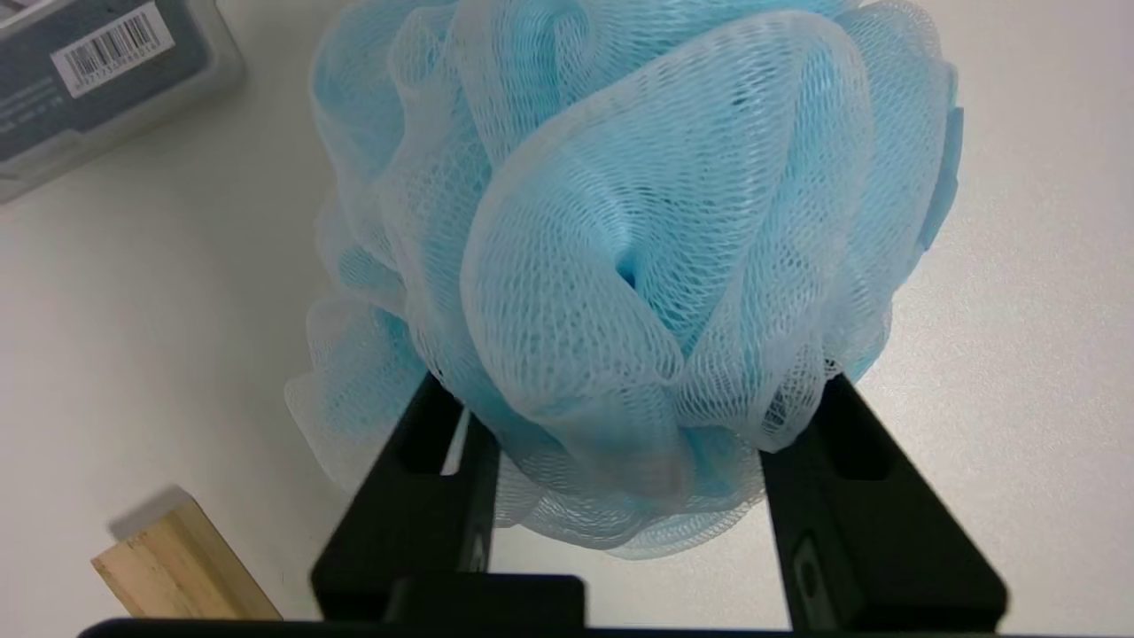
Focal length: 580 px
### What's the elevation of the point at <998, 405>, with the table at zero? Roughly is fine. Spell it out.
Zero centimetres

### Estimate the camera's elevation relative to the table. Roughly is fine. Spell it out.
Eighteen centimetres

